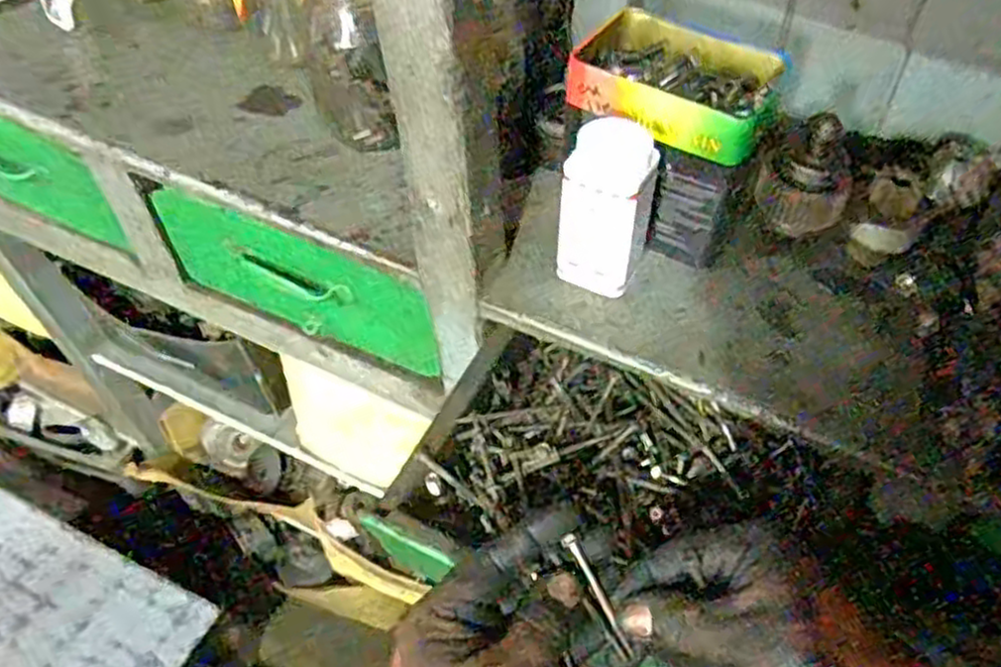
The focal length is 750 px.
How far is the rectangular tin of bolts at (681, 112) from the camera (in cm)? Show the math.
Edges: (571, 51), (769, 118)
Real size ~ 13.5 cm
Apparent size = sqrt((769 - 571)**2 + (118 - 51)**2) = 209 px
Distance = focal length * real size / apparent size = 750 * 13.5 / 209 = 48.4 cm
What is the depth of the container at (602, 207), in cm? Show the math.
Edges: (621, 117), (595, 294)
Real size ~ 11.3 cm
Apparent size = sqrt((621 - 595)**2 + (294 - 117)**2) = 179 px
Distance = focal length * real size / apparent size = 750 * 11.3 / 179 = 47.3 cm
